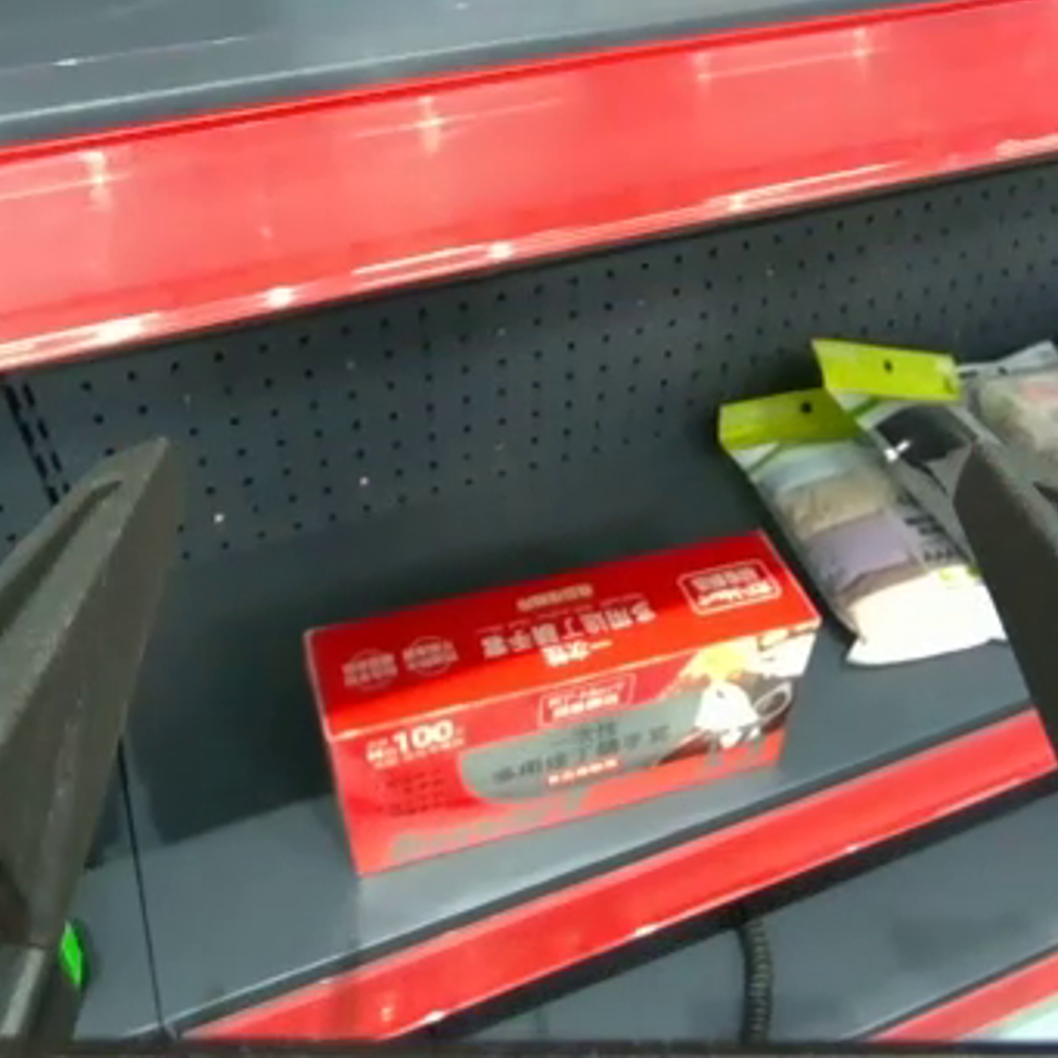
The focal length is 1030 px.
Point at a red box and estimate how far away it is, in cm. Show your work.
Position in the image: (544, 699)
Endpoints: (331, 753), (812, 646)
Span in the image = √((812 − 331)² + (753 − 646)²) = 493 px
Physical span ≈ 23.2 cm
Distance from the camera = focal length × physical span / span in the image = 1030 × 23.2 / 493 = 48.5 cm
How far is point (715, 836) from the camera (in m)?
0.541
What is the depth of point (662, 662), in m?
0.468
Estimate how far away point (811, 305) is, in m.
0.739
